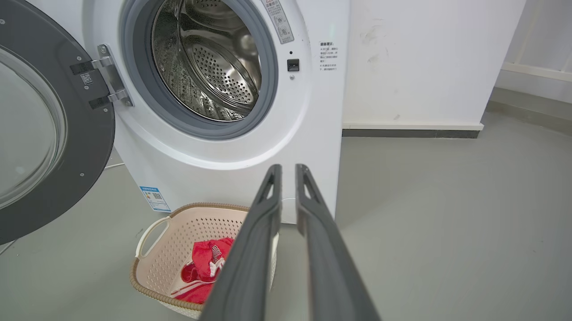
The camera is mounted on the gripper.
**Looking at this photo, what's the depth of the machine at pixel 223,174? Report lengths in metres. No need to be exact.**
0.60 m

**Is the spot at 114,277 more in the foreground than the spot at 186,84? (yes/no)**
yes

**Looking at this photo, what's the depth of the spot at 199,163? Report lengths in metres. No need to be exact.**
0.60 m

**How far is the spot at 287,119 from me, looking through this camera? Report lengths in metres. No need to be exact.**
0.49 m

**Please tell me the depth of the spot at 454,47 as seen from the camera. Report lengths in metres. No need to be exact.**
0.83 m

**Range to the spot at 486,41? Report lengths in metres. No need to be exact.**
0.80 m

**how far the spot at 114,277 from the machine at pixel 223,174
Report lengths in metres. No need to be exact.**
0.43 m

